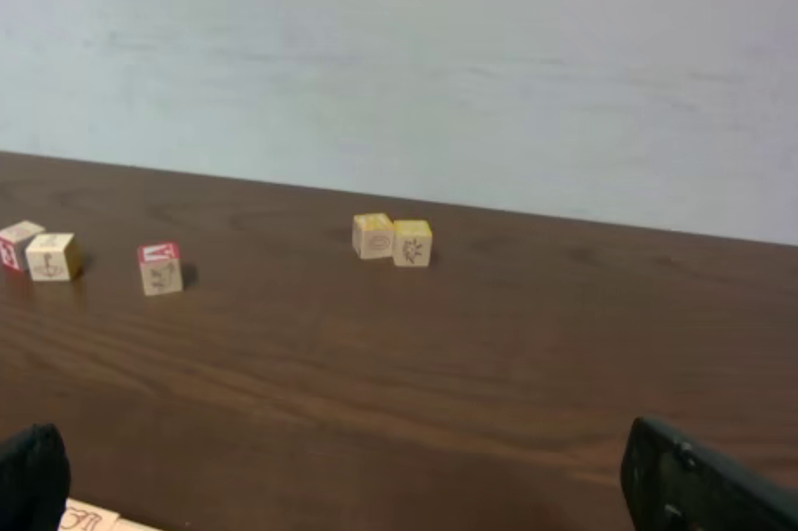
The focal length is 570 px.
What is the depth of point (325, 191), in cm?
61.8
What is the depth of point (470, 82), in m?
0.530
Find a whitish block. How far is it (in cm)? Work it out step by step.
Position in the image: (54, 262)
Edges: (53, 233), (53, 280)
Apparent size = 280 - 233 = 47 px
Real size: about 3.7 cm
Distance = focal length * real size / apparent size = 570 * 3.7 / 47 = 44.9 cm
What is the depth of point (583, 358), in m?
0.382
